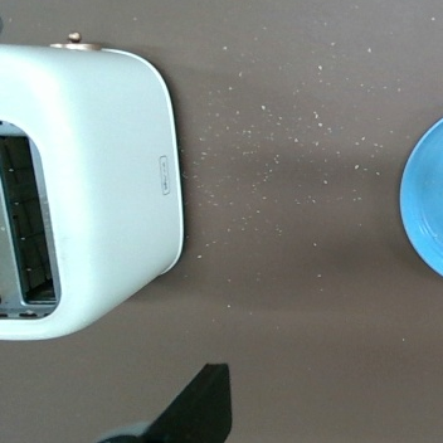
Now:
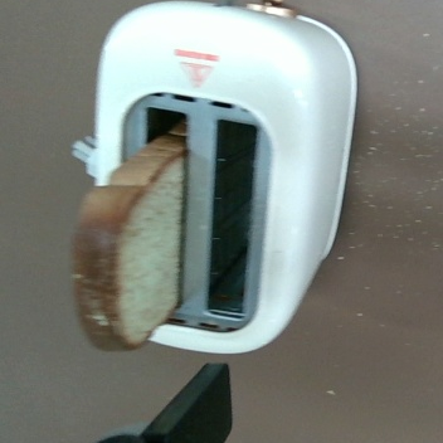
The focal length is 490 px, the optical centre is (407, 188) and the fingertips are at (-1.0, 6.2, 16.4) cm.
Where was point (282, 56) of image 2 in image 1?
[30, 75]
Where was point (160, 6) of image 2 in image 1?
out of view
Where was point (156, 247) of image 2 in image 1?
out of view
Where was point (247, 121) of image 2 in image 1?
[18, 133]
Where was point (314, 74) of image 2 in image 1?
[69, 88]
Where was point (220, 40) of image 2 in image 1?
out of view
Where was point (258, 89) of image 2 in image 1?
[15, 105]
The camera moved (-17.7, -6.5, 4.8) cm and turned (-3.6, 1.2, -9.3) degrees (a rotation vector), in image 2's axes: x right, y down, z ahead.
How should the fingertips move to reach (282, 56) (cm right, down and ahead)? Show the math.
Match in image 1: (30, 75)
Lens distortion: small
With the camera's turn undone = (30, 75) rotated by (3.6, -1.2, 9.3) degrees = (32, -23)
Shift in x = 32 − 282 = -250 px
Pixels from centre = 32 − 407 = -375 px
Depth = (focal length × move right − pixels from centre × move ahead) ÷ shift = (490 × (-17.7) − (-375) × 4.8) ÷ (-250) = (-8673 − (-1800)) ÷ (-250) = -6873 ÷ (-250) = 27.5 cm
Right of the camera = (x − centre x) × depth ÷ focal length = (282 − 407) × 27.5 ÷ 490 = -7.0 cm
Down from the camera = (y − centre y) × depth ÷ focal length = (56 − 188) × 27.5 ÷ 490 = -7.4 cm
From the fingertips = (right, down, depth) − fingertips = (-7.0, -7.4, 27.5) − (-1.0, 6.2, 16.4) = (-6.0, -13.6, 11.1) cm
Would closing now pinch that exact spot? no
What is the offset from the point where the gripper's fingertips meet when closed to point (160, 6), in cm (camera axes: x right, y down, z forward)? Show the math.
Match in image 1: out of view, so can't triangulate
Depth by eye ≈ 26.7 cm
Right of the camera ≈ -13.6 cm
Down from the camera ≈ -10.0 cm
From the fingertips = (right, down, depth) − fingertips = (-13.6, -10.0, 26.7) − (-1.0, 6.2, 16.4) = (-12.6, -16.2, 10.3) cm
Would closing now pinch that exact spot? no
